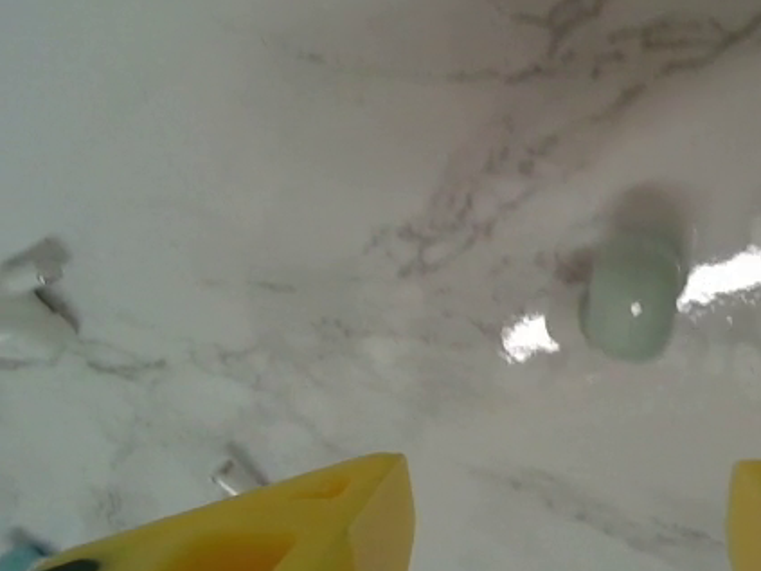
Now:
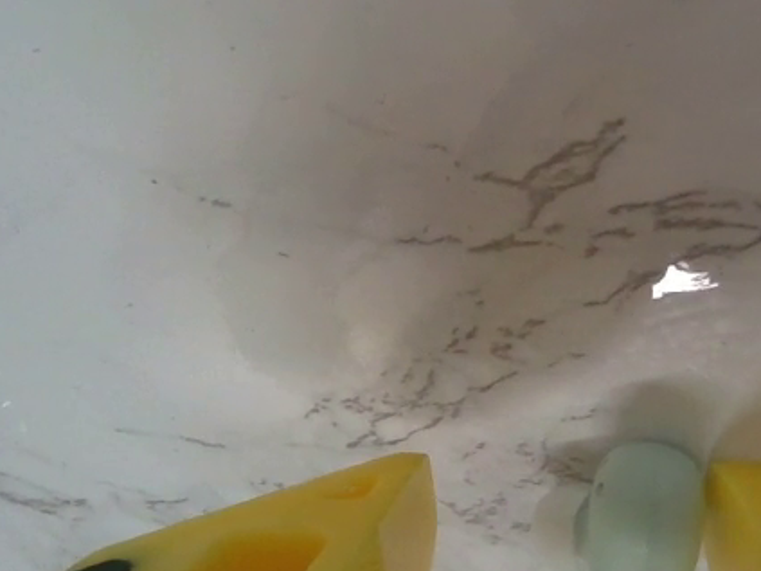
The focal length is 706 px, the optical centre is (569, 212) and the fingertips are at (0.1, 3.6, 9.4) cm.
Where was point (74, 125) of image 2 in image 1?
out of view
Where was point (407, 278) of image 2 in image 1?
[455, 111]
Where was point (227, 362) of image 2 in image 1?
[304, 207]
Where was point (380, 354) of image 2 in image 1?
[429, 184]
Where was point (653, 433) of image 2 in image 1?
[642, 231]
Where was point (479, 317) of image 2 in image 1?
[509, 141]
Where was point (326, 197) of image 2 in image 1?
[397, 45]
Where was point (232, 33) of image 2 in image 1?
out of view
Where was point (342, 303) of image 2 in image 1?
[402, 140]
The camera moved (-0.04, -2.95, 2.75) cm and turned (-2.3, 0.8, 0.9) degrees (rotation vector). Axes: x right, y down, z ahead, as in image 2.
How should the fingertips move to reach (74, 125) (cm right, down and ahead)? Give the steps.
Same point in image 1: out of view, so can't triangulate
Depth ~ 9.2 cm
Right of the camera = (x - centre x) * depth / focal length = (74 - 569) * 9.2 / 706 = -6.5 cm
Down from the camera = (y - centre y) * depth / focal length = (125 - 212) * 9.2 / 706 = -1.1 cm
From the fingertips = (right, down, depth) - fingertips = (-6.5, -1.1, 9.2) - (0.1, 3.6, 9.4) = (-6.6, -4.7, -0.2) cm
Between the fingers? no
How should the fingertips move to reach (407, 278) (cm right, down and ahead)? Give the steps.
Same point in image 1: (455, 111)
Lens distortion: small
With the camera's turn undone = (455, 111) rotated by (2.3, -0.8, -0.9) degrees = (442, 84)
Disparity in y = 84 - 278 = -194 px
Pixels from centre = 84 - 212 = -128 px
Depth = (focal length * move down - pixels from centre * move ahead) / disparity = (706 * (-2.95) - (-128) * 2.75) / (-194) = (-2082.7 - (-352)) / (-194) = -1730.7 / (-194) = 8.9 cm
Right of the camera = (x - centre x) * depth / focal length = (407 - 569) * 8.9 / 706 = -2.0 cm
Down from the camera = (y - centre y) * depth / focal length = (278 - 212) * 8.9 / 706 = 0.8 cm
From the fingertips = (right, down, depth) - fingertips = (-2.0, 0.8, 8.9) - (0.1, 3.6, 9.4) = (-2.1, -2.8, -0.5) cm
Between the fingers? no
